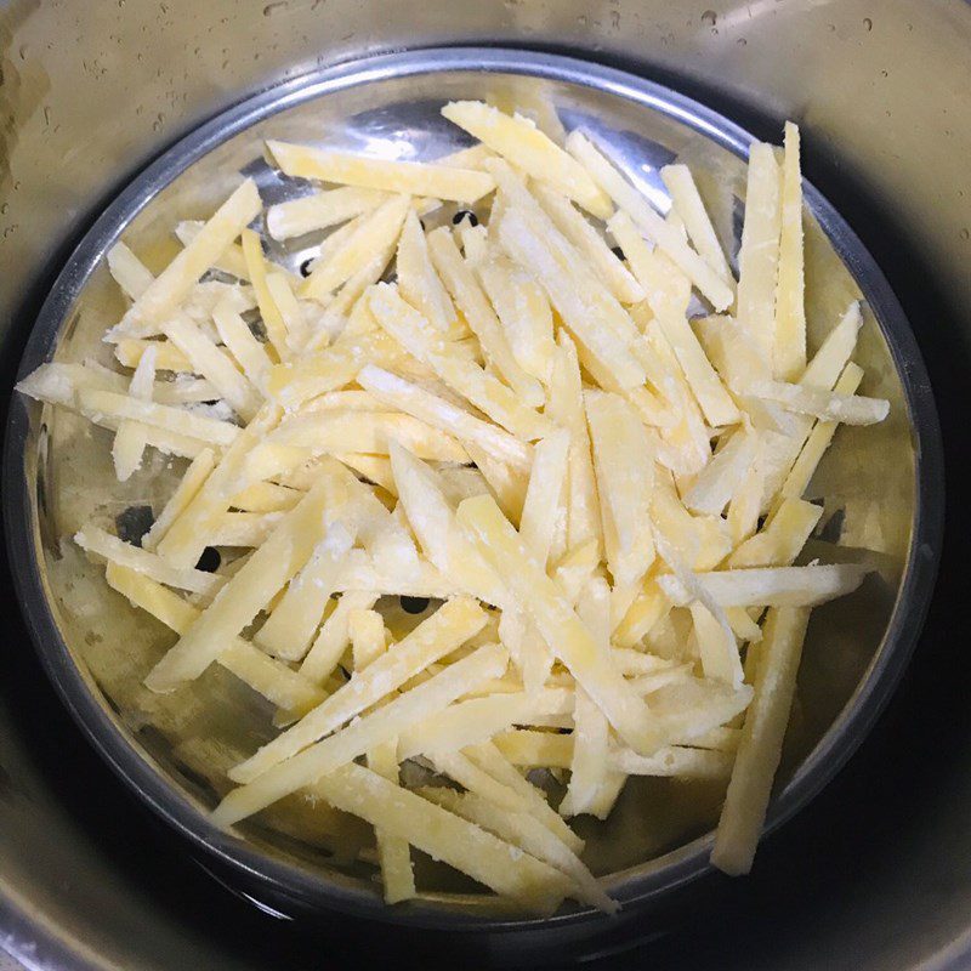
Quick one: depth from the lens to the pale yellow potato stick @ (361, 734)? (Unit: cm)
26.7 centimeters
